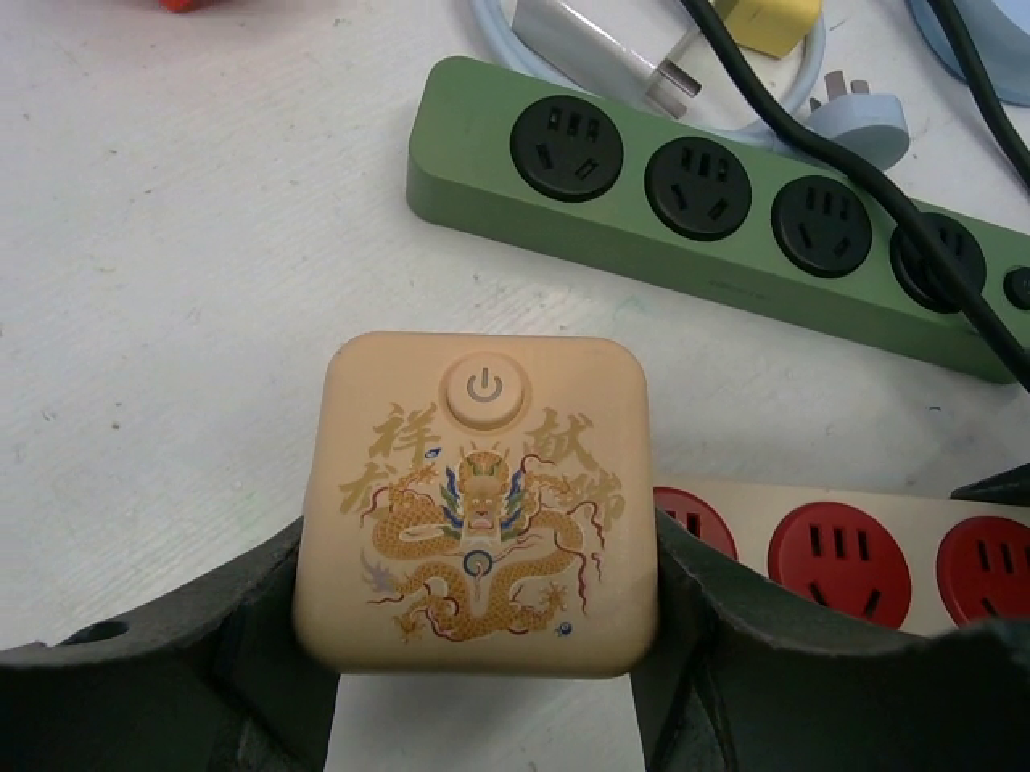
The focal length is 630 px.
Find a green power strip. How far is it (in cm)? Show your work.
Position in the image: (708, 193)
Endpoints: (700, 296), (743, 145)
Apparent span = √((743 - 700)² + (296 - 145)²) = 157 px
True span ≈ 5.2 cm
Depth = focal length × true span / apparent span = 630 × 5.2 / 157 = 20.9 cm
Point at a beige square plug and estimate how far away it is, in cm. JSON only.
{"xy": [475, 502], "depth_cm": 9.7}
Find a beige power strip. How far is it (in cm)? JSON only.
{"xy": [837, 555], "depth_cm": 15.8}
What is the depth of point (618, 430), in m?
0.10
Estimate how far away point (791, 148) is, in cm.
22.5
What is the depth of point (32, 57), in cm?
20.1
